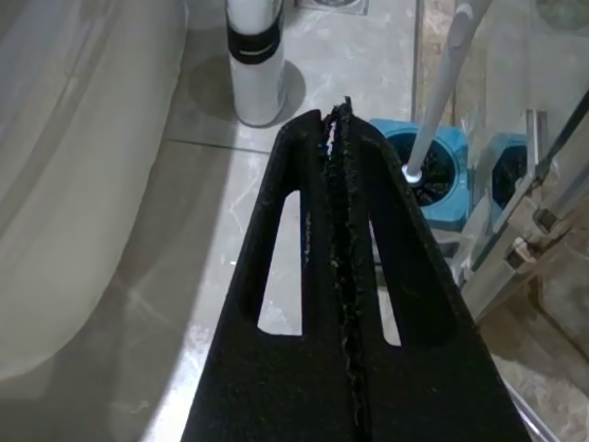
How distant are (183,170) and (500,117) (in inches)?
15.87

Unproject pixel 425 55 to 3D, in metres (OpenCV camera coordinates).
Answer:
(0.156, -0.201, 0.816)

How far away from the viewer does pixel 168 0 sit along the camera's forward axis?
79.5 centimetres

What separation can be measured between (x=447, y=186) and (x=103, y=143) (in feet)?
1.088

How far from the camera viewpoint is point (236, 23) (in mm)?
659

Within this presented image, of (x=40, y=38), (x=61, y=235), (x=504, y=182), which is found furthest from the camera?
(x=61, y=235)

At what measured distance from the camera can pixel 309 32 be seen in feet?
2.898

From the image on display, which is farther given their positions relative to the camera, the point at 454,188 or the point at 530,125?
the point at 454,188

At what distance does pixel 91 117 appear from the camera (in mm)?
615

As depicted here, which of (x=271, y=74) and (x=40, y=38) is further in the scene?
(x=271, y=74)

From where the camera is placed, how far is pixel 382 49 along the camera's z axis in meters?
0.877

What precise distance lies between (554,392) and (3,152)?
530 mm

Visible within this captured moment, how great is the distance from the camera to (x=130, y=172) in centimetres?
76.3

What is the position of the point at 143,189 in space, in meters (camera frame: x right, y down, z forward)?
(-0.176, -0.037, 0.777)

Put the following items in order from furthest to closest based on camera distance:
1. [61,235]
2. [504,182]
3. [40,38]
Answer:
[61,235]
[504,182]
[40,38]

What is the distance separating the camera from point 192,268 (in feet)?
2.462

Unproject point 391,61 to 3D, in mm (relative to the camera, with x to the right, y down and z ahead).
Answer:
(123, -206, 869)

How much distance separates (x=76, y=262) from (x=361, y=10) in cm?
49.9

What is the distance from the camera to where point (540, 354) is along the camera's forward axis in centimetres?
67.5

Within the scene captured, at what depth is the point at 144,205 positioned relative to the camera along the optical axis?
777 millimetres

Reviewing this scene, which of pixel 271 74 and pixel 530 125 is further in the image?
pixel 271 74

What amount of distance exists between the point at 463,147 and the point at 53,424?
0.481 m

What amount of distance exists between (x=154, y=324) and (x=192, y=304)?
0.045m
